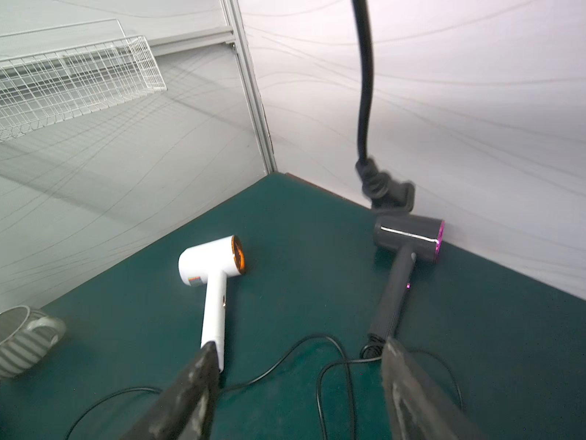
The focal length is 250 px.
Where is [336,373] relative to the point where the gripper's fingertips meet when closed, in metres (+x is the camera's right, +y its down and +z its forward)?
(0.059, 0.152, 0.254)

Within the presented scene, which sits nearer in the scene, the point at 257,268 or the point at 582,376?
the point at 582,376

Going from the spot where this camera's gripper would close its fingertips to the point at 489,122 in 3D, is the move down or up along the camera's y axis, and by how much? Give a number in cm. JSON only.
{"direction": "up", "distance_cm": 18.6}

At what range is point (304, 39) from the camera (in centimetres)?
53.8

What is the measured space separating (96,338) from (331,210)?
55.3 cm

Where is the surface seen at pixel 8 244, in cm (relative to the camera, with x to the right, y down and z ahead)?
(-58.8, 4.7, 52.2)

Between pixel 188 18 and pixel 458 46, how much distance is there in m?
0.597

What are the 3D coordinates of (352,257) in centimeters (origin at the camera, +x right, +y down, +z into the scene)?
(12.5, 7.1, 50.9)

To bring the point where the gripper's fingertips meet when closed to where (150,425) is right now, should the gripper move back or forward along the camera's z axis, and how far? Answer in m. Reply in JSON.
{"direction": "back", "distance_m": 0.036}

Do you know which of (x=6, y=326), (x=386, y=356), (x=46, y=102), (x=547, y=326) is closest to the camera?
(x=386, y=356)

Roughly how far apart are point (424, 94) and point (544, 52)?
0.487ft

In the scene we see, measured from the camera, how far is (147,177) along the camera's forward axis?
25.44 inches

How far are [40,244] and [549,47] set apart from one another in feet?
3.074

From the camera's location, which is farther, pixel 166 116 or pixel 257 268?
pixel 166 116

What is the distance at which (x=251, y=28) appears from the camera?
650 millimetres

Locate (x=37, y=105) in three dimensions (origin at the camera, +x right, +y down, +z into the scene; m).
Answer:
(-0.488, -0.203, 0.475)

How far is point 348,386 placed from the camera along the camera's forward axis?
33.3cm

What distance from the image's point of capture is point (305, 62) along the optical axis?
0.566m

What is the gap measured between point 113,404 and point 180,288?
19.7 cm

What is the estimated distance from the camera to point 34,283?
0.570 meters

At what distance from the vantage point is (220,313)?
422 mm

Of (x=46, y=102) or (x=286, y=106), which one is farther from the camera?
(x=286, y=106)

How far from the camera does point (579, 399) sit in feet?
0.929

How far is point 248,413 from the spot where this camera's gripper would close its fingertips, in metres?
0.311

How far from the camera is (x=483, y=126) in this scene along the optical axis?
0.373 m

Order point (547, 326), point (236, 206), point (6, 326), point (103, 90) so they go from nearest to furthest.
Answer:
point (547, 326) → point (6, 326) → point (103, 90) → point (236, 206)

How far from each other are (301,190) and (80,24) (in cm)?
58.9
